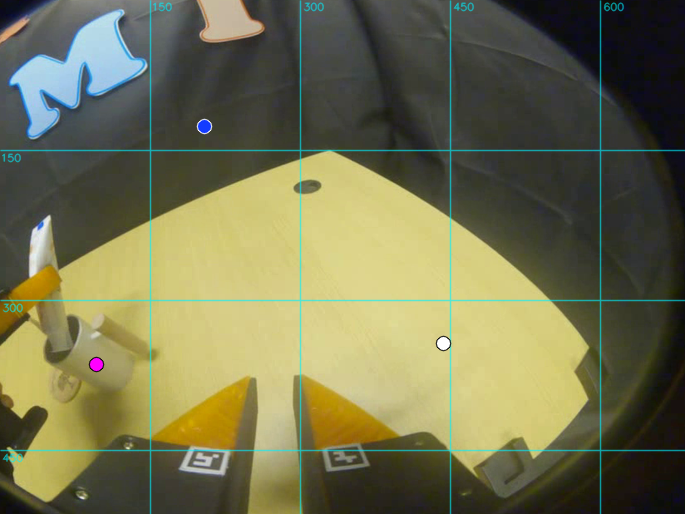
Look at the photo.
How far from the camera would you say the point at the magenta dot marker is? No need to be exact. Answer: 0.17 m.
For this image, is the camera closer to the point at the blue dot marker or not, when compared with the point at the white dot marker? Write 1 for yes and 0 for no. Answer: 0
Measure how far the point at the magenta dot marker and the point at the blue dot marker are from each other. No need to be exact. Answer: 0.55 m.
